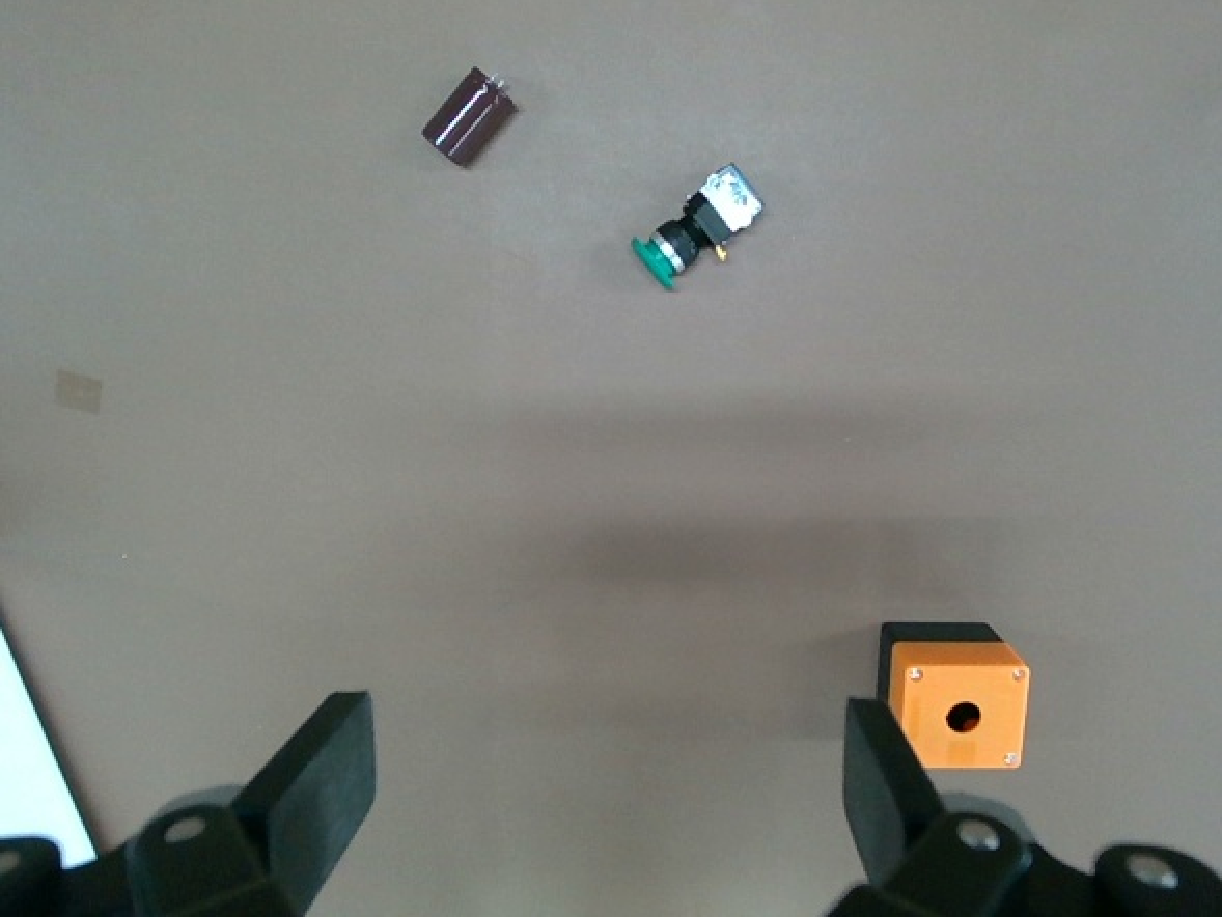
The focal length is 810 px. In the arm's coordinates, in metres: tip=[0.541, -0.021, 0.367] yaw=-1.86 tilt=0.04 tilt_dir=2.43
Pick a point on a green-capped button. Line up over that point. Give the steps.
Green-capped button: at (691, 237)
Spot straight below the gripper: (657, 425)
Gap right in the picture ≈ 0.023 m
Gap up in the picture ≈ 0.119 m
Picture right, in the arm's axes = (cos(yaw), sin(yaw)) = (cos(-1.86), sin(-1.86)) = (-0.285, -0.958)
Picture up, in the arm's axes = (-sin(yaw), cos(yaw)) = (0.958, -0.285)
Move = gap right · picture right + gap up · picture up = 0.023 · (-0.285, -0.958) + 0.119 · (0.958, -0.285) = (0.107, -0.056) m
Target = tip + move = (0.541, -0.021) + (0.107, -0.056) = (0.648, -0.077) m
Distance to move = √(0.107² + (-0.056)²) = 0.121 m
Lined up already (within 0.02 m)? 0.121 ≥ 0.02, so no
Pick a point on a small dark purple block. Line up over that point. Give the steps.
Small dark purple block: at (471, 113)
Spot straight below the gripper: (657, 425)
Gap right in the picture ≈ -0.106 m
Gap up in the picture ≈ 0.193 m
Picture right, in the arm's axes = (cos(yaw), sin(yaw)) = (cos(-1.86), sin(-1.86)) = (-0.285, -0.958)
Picture up, in the arm's axes = (-sin(yaw), cos(yaw)) = (0.958, -0.285)
Move = gap right · picture right + gap up · picture up = -0.106 · (-0.285, -0.958) + 0.193 · (0.958, -0.285) = (0.215, 0.047) m
Target = tip + move = (0.541, -0.021) + (0.215, 0.047) = (0.756, 0.026) m
Distance to move = √(0.215² + 0.047²) = 0.220 m
Lined up already (within 0.02 m)? 0.220 ≥ 0.02, so no
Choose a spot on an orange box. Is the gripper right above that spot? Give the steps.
Orange box: at (957, 702)
Spot straight below the gripper: (657, 425)
Gap right in the picture ≈ 0.188 m
Gap up in the picture ≈ -0.168 m
Picture right, in the arm's axes = (cos(yaw), sin(yaw)) = (cos(-1.86), sin(-1.86)) = (-0.285, -0.958)
Picture up, in the arm's axes = (-sin(yaw), cos(yaw)) = (0.958, -0.285)
Move = gap right · picture right + gap up · picture up = 0.188 · (-0.285, -0.958) + (-0.168) · (0.958, -0.285) = (-0.215, -0.132) m
Target = tip + move = (0.541, -0.021) + (-0.215, -0.132) = (0.326, -0.153) m
Distance to move = √((-0.215)² + (-0.132)²) = 0.252 m
Lined up (within 0.02 m)? 0.252 ≥ 0.02, so no
